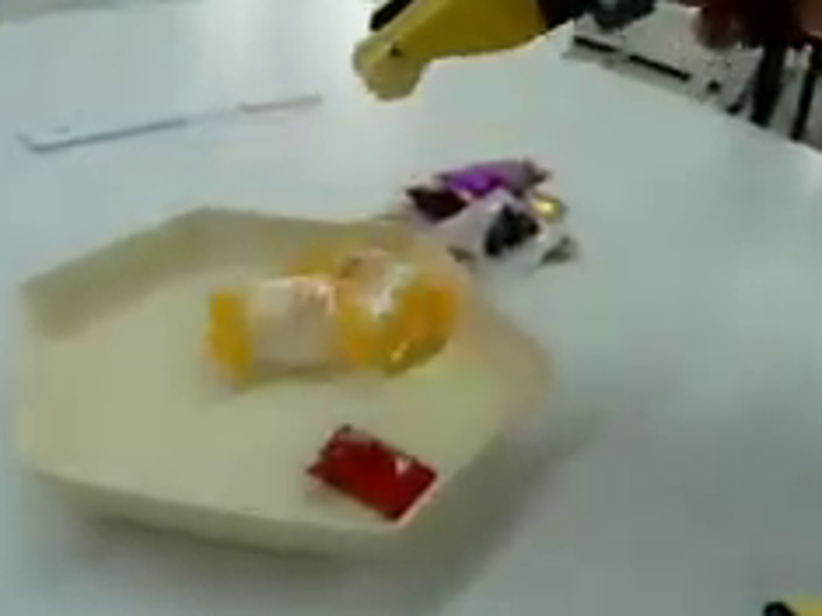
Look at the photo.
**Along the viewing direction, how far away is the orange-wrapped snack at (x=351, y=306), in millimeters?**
Somewhere near 320 millimeters.

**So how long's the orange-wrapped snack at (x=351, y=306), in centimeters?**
10.9 centimeters.

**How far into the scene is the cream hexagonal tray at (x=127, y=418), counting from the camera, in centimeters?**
It's about 27.8 centimeters away.

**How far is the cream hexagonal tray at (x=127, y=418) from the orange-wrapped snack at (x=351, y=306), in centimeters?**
I'd say 10.7 centimeters.

